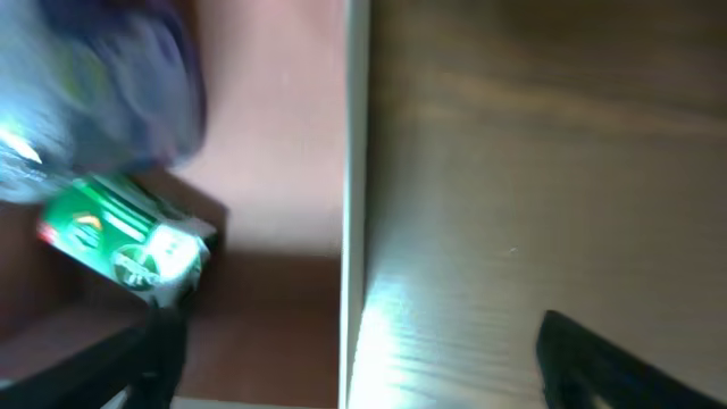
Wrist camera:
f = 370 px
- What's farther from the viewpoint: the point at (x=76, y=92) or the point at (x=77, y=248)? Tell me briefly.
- The point at (x=77, y=248) is further away.
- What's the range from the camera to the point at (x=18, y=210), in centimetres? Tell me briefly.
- The point at (x=18, y=210) sits about 20.1 centimeters away.
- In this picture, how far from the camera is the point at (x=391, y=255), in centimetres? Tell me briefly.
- It's 22.0 centimeters away.
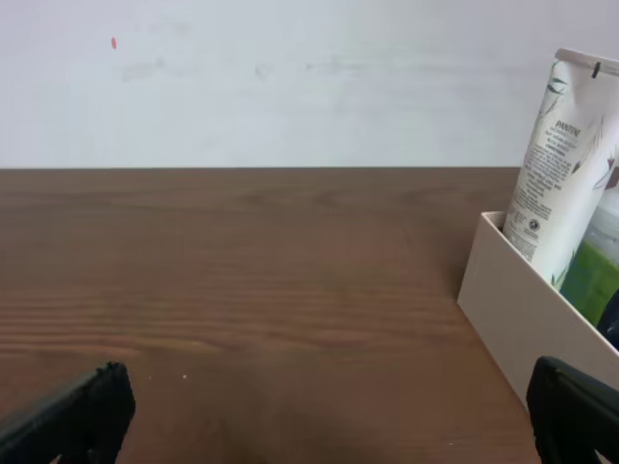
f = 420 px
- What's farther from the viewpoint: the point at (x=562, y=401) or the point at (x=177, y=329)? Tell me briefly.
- The point at (x=177, y=329) is further away.
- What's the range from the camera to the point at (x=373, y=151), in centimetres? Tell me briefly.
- The point at (x=373, y=151) sits about 61.3 centimeters away.
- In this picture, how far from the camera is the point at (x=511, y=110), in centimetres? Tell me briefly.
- It's 59.0 centimeters away.
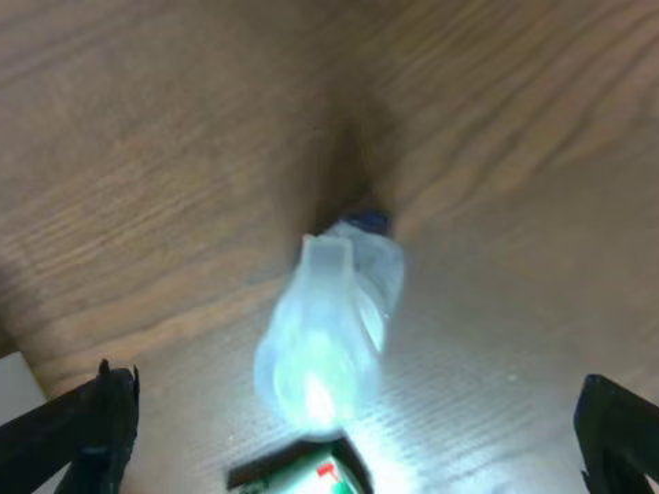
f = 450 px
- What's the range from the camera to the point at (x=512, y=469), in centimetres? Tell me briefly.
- The point at (x=512, y=469) sits about 29.2 centimeters away.
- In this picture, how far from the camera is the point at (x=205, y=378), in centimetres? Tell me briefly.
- It's 30.0 centimeters away.
